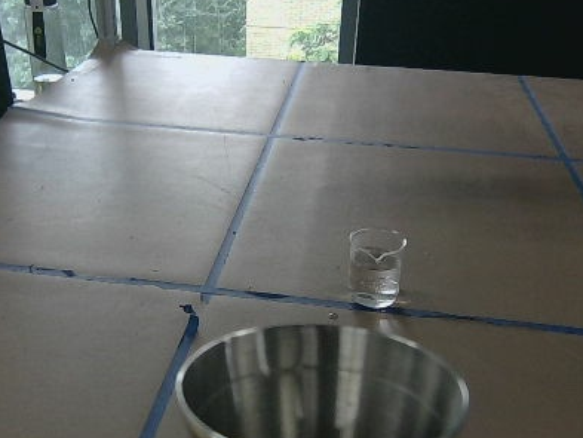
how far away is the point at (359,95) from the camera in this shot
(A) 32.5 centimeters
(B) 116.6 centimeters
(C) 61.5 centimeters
(B)
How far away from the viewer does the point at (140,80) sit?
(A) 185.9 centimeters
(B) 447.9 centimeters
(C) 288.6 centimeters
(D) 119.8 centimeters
(D)
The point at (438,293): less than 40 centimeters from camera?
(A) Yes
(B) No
(B)
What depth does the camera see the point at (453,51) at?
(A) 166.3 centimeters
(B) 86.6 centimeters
(A)
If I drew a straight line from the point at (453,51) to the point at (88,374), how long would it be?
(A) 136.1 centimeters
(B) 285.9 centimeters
(A)
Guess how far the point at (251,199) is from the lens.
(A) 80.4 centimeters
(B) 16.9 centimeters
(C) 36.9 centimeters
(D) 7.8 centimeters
(A)
